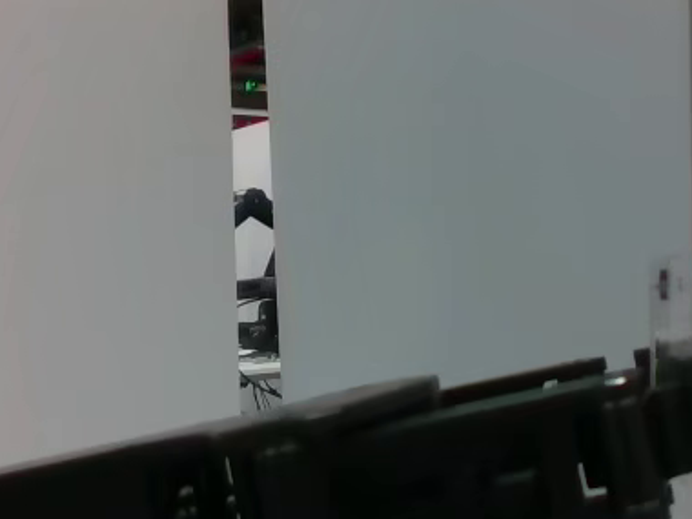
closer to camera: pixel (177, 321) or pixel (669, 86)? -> The nearer to the camera, of pixel (177, 321) and pixel (669, 86), is pixel (669, 86).
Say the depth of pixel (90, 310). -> Pixel (90, 310) has a depth from the camera of 0.761 m.
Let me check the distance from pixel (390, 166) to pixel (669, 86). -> The straight-line distance between pixel (390, 166) and pixel (669, 86) is 0.226 m.
